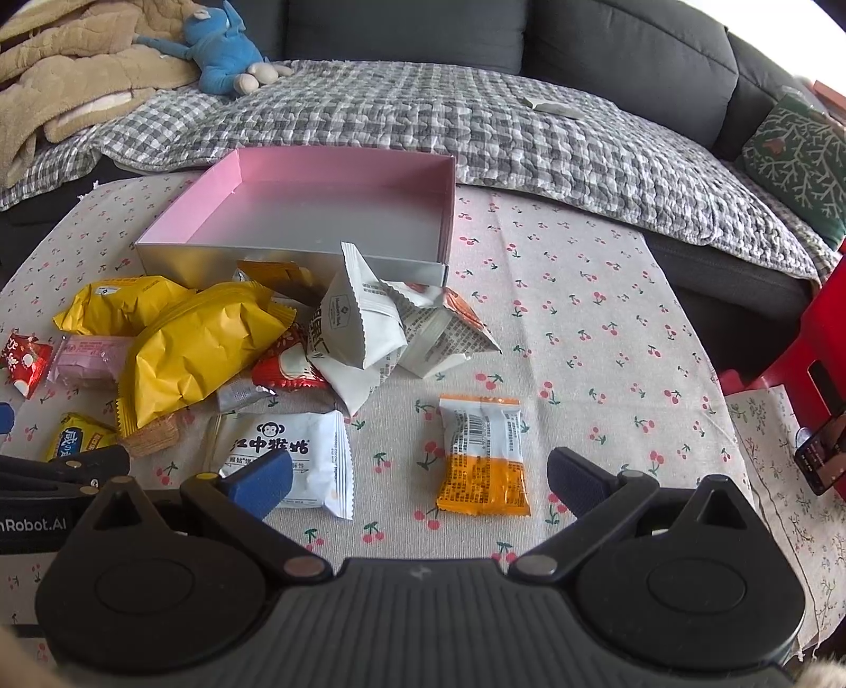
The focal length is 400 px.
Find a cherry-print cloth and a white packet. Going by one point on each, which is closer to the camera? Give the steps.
Cherry-print cloth: at (606, 366), depth ≈ 27.4 cm
White packet: at (444, 333), depth ≈ 21.3 cm
Compare the depths: 21.3 < 27.4
Closer to the camera: white packet
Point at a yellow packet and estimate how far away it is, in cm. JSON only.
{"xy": [121, 307], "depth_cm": 22.0}
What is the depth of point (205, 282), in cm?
27.4
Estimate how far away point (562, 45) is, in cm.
63.9
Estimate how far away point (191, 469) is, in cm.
19.1
